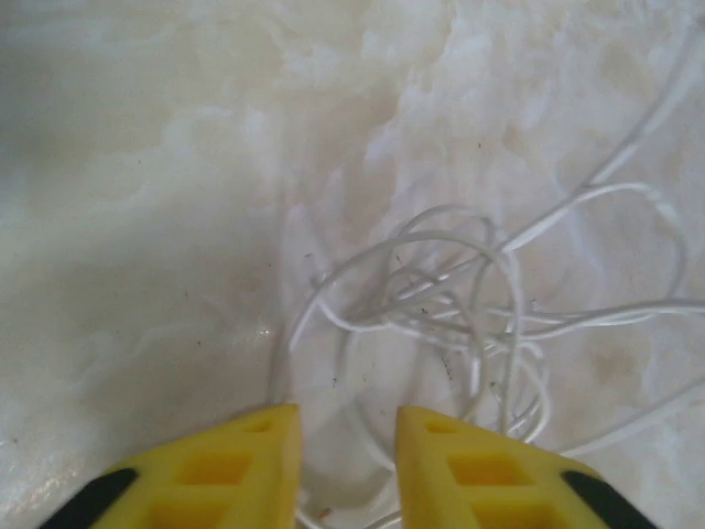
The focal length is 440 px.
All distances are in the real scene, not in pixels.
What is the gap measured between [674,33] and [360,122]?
19.3 centimetres

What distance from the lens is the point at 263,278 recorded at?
104 mm

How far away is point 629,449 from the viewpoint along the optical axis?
0.457 ft

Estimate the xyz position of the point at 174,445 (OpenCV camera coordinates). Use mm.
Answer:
(-29, 30, 72)

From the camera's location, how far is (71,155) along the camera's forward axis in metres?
0.09

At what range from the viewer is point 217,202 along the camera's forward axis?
0.340 ft

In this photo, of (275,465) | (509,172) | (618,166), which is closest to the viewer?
(275,465)

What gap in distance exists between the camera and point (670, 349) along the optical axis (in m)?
0.16

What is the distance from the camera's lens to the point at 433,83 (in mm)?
140

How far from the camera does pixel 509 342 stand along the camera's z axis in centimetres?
12.9

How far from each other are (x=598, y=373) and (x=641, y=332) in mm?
29

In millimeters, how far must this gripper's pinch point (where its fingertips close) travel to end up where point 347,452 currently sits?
13

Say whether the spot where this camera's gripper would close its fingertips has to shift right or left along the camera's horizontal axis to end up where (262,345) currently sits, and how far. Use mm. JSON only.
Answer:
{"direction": "left", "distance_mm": 20}

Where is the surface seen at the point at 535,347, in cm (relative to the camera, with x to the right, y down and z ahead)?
(5.9, 2.4, 13.3)

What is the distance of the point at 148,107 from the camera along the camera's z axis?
0.334 ft

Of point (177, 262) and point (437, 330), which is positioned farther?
point (437, 330)

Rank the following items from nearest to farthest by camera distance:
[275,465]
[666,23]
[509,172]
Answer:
1. [275,465]
2. [509,172]
3. [666,23]

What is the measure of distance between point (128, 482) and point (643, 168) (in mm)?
205

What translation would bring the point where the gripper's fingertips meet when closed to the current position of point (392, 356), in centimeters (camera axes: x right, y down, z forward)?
(1.2, -1.1, 1.9)

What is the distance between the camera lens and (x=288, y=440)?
78mm

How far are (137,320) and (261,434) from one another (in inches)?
1.49

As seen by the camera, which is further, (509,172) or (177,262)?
(509,172)

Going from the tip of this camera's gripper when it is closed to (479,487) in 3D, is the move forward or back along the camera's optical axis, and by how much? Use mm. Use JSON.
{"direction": "back", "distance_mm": 33}

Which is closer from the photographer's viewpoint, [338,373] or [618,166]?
[338,373]

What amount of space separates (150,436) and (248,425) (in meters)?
0.02

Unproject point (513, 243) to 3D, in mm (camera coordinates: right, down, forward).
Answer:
(54, -8, 139)
